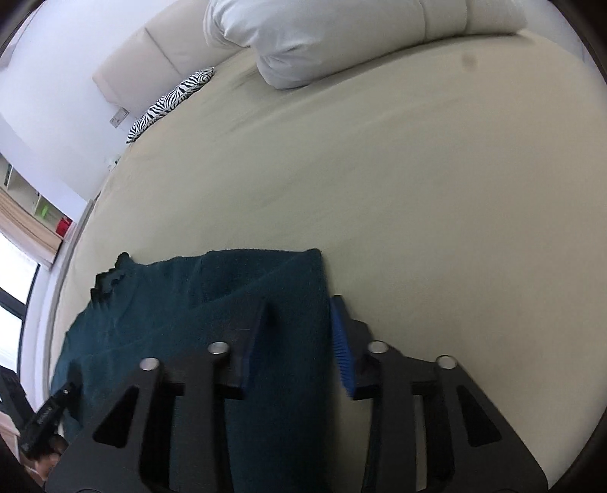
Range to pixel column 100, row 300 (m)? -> Approximately 0.236 meters.
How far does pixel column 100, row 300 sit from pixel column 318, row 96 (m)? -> Around 0.409 meters.
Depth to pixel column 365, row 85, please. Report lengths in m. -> Close to 0.231 meters.
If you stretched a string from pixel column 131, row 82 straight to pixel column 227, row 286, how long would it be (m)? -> Estimated: 1.648 meters.
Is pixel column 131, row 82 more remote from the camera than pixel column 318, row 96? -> yep
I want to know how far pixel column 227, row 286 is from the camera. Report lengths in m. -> That's 0.149 meters.
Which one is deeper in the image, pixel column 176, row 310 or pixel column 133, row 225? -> Pixel column 133, row 225 is farther.
